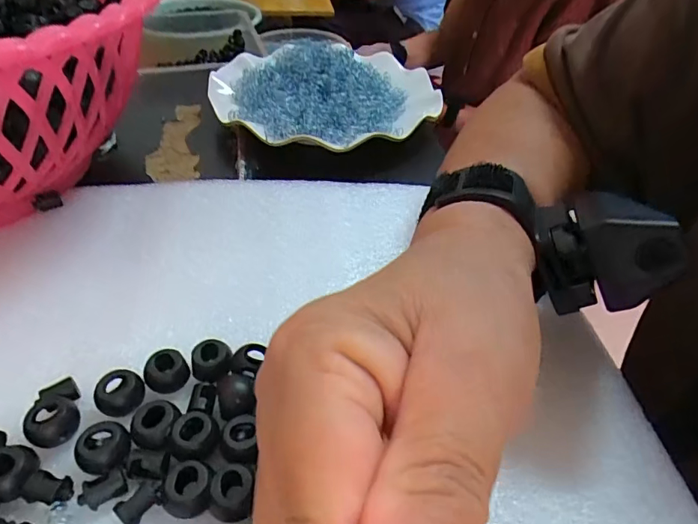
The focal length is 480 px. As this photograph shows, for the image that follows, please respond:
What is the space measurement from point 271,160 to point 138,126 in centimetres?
55.8

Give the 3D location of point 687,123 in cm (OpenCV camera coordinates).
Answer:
(14.7, -6.0, 20.6)

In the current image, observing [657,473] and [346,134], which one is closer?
[657,473]

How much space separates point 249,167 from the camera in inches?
13.17

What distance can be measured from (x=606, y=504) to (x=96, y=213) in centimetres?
29.5

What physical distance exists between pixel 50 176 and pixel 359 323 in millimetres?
232

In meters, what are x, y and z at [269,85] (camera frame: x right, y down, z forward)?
(-0.064, -0.143, 0.385)

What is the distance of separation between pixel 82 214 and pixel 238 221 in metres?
0.095

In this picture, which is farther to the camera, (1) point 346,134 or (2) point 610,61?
(1) point 346,134

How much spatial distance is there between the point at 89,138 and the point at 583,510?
0.293 metres

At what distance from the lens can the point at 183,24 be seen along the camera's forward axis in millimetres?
1271

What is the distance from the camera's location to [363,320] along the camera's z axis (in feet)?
0.368

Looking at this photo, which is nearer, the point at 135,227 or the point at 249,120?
the point at 135,227

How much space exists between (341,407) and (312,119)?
0.277 metres

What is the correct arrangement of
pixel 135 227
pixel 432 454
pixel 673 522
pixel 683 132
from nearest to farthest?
pixel 432 454
pixel 673 522
pixel 683 132
pixel 135 227

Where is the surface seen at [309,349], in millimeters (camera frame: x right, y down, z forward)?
(-9, 20, 107)

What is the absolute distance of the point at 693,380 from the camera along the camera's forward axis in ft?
0.718

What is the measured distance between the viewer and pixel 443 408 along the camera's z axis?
3.84 inches

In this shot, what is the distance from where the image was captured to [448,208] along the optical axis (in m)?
0.183

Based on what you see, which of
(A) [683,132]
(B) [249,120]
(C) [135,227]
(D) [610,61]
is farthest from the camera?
(B) [249,120]

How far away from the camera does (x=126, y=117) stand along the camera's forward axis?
783mm

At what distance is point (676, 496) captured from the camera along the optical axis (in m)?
0.172

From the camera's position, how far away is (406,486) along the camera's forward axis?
0.088 metres
